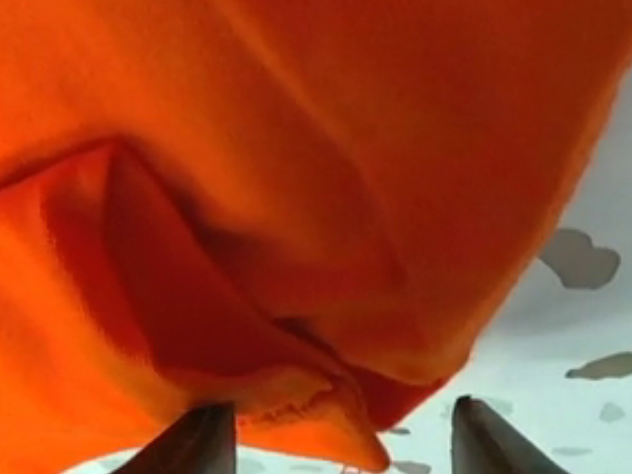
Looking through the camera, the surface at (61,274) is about 0.126 meters away.
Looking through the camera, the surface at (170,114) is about 0.112 meters away.
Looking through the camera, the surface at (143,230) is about 0.127 meters away.
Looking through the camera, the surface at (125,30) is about 0.104 meters away.
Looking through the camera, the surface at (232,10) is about 0.100 meters away.
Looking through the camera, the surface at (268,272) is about 0.132 meters away.
